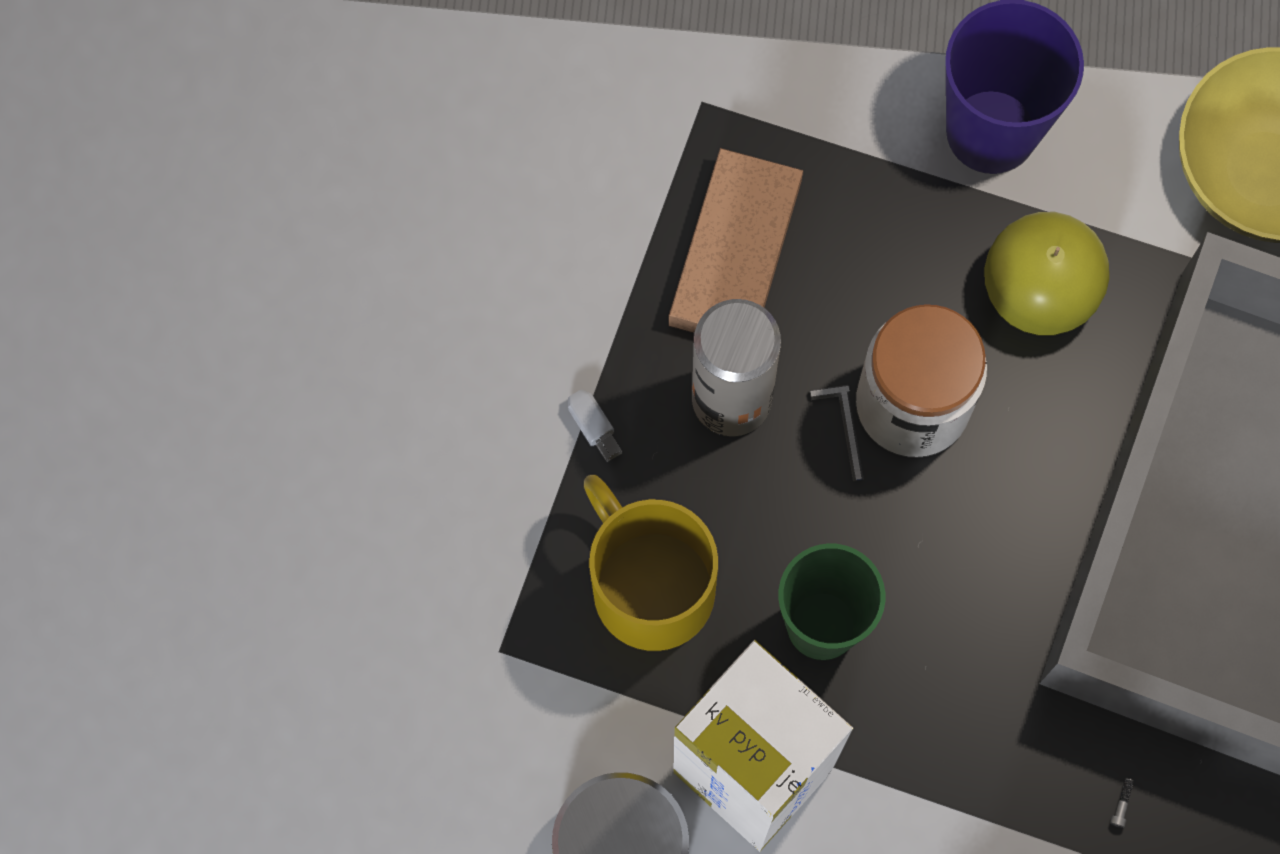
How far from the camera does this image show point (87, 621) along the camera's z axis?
1556 mm

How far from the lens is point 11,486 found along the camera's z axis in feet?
5.187

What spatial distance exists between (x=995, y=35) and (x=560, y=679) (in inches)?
20.01

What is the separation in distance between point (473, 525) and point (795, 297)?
0.264m

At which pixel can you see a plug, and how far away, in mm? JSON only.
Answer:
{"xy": [593, 423], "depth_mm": 1574}

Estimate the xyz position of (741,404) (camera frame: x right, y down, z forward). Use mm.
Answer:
(64, -14, 1508)

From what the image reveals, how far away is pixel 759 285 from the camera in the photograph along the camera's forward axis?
5.211 feet

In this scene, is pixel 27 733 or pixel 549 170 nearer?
pixel 27 733

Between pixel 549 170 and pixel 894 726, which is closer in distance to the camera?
pixel 894 726

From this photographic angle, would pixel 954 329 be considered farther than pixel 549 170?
No

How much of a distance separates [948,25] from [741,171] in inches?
42.80

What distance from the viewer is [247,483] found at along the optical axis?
62.20 inches

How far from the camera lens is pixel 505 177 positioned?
5.367 ft

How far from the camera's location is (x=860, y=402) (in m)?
1.559

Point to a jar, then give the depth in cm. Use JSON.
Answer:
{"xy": [921, 380], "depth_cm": 148.5}

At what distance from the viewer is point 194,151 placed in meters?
1.643

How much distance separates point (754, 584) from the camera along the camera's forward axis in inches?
61.32

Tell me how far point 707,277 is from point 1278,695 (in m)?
0.456

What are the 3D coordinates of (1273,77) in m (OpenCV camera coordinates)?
(0.428, -0.236, 1.621)
